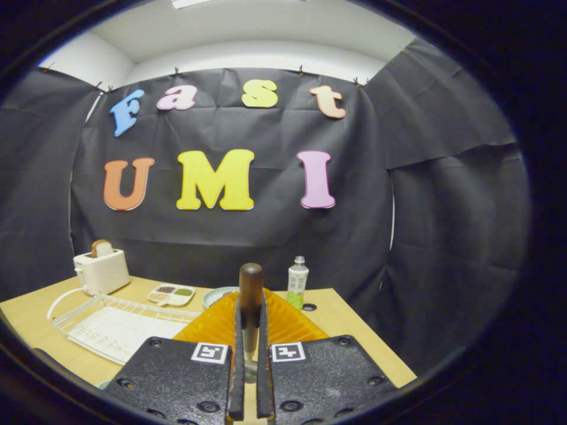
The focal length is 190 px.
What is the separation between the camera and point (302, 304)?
0.538 meters

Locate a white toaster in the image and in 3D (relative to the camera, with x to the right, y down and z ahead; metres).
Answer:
[101, 271], at (-0.583, 0.222, 0.371)

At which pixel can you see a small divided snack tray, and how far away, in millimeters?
(171, 294), 525 millimeters

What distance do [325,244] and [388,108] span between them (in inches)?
37.59

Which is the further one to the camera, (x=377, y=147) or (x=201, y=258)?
(x=377, y=147)

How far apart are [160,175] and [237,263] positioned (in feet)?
1.876

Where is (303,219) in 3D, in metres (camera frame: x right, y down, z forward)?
(0.092, 0.034, 0.847)

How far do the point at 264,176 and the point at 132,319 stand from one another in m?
0.784

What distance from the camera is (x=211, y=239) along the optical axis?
2.488ft

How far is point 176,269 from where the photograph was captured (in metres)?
0.717

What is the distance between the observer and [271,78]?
2.708 ft

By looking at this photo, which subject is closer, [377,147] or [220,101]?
[220,101]

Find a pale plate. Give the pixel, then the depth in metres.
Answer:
(218, 294), 0.591 metres

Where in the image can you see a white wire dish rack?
(116,327)

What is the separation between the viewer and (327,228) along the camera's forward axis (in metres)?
0.872

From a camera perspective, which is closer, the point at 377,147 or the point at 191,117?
the point at 191,117

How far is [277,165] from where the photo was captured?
0.825 metres

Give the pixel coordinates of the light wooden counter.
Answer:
(341, 331)

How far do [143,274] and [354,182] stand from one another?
116.2 centimetres

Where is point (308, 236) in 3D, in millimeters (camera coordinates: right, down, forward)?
(112, 122, 851)

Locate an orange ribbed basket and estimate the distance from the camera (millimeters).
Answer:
(281, 321), 83 millimeters

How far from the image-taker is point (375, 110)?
910 millimetres

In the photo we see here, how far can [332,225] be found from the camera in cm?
87.8
